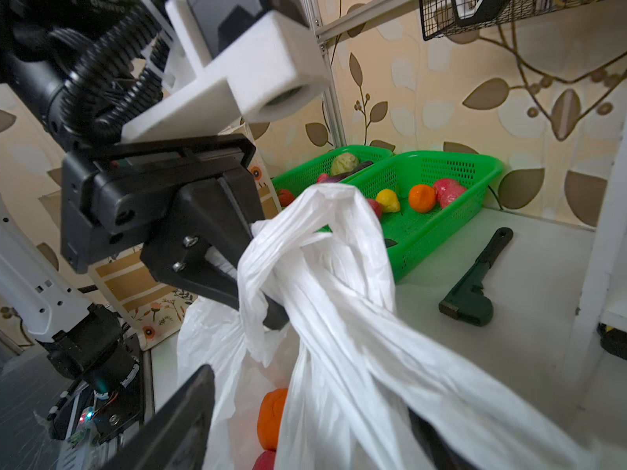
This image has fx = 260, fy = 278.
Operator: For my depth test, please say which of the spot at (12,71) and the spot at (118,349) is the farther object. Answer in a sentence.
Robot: As for the spot at (12,71) and the spot at (118,349), the farther away is the spot at (118,349).
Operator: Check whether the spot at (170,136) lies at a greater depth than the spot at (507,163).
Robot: No.
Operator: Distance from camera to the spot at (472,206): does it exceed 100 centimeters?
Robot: No.
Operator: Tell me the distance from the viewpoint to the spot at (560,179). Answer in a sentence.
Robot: In camera coordinates, the spot at (560,179) has a depth of 47.3 centimeters.
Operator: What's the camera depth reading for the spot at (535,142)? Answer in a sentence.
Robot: From where the picture was taken, the spot at (535,142) is about 47.8 centimeters away.
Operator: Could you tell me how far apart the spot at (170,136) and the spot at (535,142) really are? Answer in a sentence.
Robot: distance from the spot at (170,136) to the spot at (535,142) is roughly 60.0 centimeters
